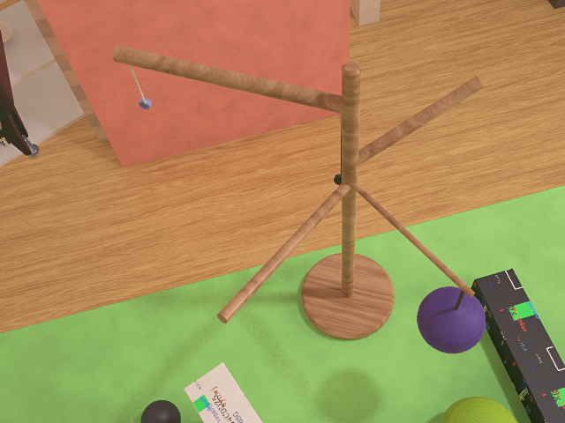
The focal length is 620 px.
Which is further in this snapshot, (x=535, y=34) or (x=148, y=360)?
(x=535, y=34)

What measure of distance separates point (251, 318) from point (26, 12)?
59.95 inches

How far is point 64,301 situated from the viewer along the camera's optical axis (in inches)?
63.55

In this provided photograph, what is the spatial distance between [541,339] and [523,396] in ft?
0.21

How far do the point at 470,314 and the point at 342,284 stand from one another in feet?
0.72

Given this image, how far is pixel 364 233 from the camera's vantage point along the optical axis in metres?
1.65

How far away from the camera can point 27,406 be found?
706 mm

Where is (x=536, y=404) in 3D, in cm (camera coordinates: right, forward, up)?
(25.7, 62.6, -19.6)

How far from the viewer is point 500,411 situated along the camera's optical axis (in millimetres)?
597

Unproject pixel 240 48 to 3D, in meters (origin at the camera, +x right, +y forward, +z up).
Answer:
(-0.106, 1.561, 0.413)

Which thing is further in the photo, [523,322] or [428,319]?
[523,322]

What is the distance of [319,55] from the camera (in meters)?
1.65

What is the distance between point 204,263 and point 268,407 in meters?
0.98

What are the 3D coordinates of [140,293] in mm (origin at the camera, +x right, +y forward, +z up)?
(-369, 1608, -215)

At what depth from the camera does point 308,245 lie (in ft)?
5.39

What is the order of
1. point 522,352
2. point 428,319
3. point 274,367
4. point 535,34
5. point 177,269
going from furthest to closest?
1. point 535,34
2. point 177,269
3. point 274,367
4. point 522,352
5. point 428,319

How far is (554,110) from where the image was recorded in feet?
5.95

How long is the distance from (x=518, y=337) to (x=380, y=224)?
1.00 meters

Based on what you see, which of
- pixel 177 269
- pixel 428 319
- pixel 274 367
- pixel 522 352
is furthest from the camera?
pixel 177 269

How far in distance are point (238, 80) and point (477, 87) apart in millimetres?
184

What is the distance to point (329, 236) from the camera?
1.65 m

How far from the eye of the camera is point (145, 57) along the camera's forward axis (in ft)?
1.55
